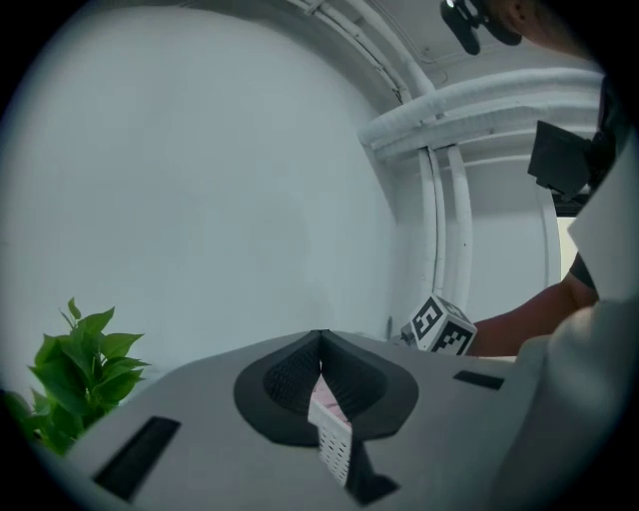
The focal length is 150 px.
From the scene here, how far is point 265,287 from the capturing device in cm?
50.4

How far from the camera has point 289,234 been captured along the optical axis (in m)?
0.558

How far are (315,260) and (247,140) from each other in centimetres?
54.2

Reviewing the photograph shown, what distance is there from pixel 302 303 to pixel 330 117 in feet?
3.303

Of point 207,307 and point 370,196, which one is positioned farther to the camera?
point 370,196

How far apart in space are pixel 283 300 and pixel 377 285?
2.198ft

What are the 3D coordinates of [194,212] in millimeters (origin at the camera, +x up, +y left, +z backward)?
(132, 374, -358)

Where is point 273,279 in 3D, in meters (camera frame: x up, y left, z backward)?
(-0.083, 0.172, -0.522)

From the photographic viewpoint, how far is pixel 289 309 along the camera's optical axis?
1.846 ft

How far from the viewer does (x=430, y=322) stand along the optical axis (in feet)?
0.563

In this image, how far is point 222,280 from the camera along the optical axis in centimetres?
41.5

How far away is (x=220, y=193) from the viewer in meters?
0.401

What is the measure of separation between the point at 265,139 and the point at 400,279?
1220 millimetres

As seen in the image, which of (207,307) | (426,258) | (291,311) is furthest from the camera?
(426,258)

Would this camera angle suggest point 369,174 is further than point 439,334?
Yes

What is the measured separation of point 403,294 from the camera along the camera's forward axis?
1.070 metres

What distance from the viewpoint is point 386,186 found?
1043mm
